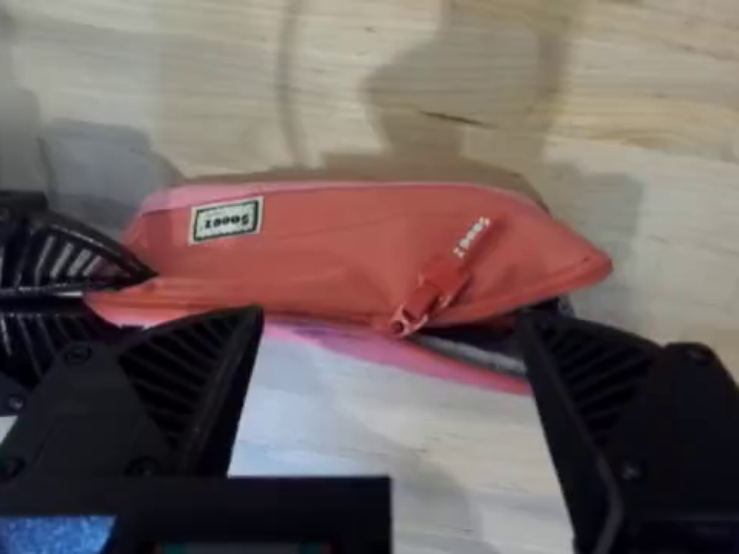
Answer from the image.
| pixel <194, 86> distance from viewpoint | 11 inches |
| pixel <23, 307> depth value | 9 inches |
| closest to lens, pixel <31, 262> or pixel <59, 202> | pixel <31, 262> |
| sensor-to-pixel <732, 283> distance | 12 inches |
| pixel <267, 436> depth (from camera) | 15 inches |
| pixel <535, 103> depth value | 11 inches |
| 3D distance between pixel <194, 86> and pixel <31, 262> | 5 inches |
